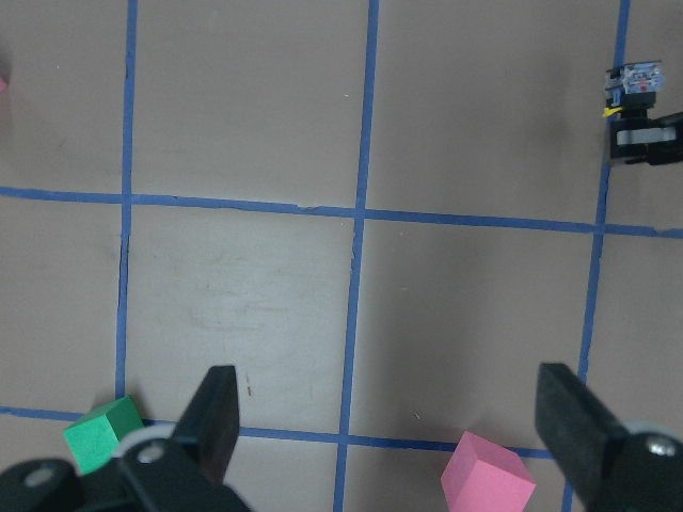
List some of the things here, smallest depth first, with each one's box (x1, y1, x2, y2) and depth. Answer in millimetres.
- pink cube: [441, 432, 536, 512]; 460 mm
- green cube: [64, 397, 143, 474]; 486 mm

